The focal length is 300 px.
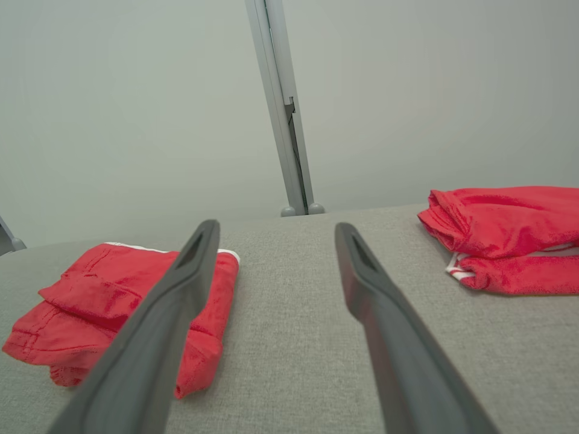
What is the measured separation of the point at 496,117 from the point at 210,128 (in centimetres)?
60.6

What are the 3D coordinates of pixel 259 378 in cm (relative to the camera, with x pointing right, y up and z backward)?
(-2.2, -11.7, -21.4)

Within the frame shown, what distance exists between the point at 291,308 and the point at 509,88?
61.0cm

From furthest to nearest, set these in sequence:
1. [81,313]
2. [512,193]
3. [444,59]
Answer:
[444,59], [512,193], [81,313]

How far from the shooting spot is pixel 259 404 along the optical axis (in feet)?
0.65

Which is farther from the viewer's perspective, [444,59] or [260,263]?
[444,59]

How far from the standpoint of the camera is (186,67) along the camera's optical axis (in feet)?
2.04

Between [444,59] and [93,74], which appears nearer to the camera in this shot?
[444,59]

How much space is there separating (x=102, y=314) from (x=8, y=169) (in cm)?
95.3

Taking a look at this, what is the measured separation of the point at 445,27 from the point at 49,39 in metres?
0.84

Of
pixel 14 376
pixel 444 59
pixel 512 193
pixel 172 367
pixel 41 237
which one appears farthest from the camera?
pixel 41 237

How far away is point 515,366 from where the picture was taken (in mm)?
192

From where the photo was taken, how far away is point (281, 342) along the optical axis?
23.8cm

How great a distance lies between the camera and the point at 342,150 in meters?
0.67

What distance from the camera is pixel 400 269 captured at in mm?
291

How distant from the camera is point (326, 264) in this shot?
12.52 inches

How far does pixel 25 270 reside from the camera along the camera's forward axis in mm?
457

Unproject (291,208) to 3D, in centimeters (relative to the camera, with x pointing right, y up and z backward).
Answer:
(0.3, 2.3, -75.3)

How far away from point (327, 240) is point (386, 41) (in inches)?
16.89

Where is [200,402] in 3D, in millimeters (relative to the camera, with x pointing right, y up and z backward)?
(-63, -131, -205)

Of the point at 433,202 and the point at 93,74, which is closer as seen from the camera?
the point at 433,202

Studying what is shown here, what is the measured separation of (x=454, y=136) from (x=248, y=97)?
1.451 feet

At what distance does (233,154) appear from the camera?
703mm
